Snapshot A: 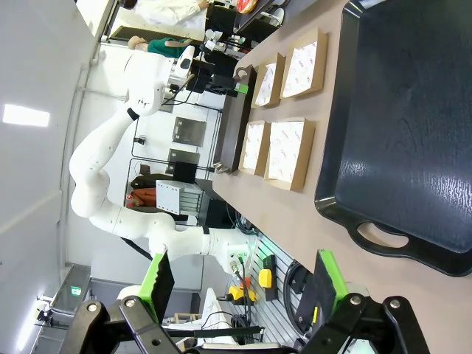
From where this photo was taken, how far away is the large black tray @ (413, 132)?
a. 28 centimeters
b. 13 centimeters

a

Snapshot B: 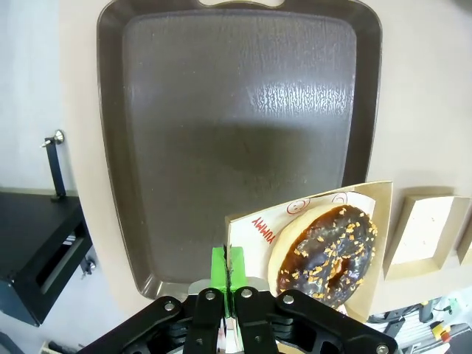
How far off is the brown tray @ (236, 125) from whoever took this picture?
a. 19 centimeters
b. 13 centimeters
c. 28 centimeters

c

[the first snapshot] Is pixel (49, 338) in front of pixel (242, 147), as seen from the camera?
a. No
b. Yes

a

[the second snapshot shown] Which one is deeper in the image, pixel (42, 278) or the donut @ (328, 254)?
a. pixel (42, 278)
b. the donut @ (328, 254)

a

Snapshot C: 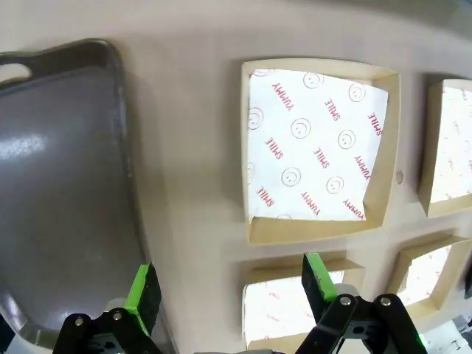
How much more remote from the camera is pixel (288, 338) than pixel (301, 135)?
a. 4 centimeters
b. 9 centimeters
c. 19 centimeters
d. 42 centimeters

b

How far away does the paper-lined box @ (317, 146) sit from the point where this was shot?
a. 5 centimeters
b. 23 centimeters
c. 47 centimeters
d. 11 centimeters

b

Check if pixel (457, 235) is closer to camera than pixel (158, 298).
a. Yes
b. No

b

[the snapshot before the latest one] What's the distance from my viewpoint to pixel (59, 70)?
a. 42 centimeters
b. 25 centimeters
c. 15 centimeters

b

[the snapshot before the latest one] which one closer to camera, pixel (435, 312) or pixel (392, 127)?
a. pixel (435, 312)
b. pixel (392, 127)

b

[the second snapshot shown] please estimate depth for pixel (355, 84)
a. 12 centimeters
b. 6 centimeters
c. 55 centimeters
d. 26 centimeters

d

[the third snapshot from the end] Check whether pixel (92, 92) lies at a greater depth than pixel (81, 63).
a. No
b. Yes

b

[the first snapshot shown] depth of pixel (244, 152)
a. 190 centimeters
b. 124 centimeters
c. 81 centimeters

c

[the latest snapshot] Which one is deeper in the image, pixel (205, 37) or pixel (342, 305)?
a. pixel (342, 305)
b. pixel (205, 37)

b

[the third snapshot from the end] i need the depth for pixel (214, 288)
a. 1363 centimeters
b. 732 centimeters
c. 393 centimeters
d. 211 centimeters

c

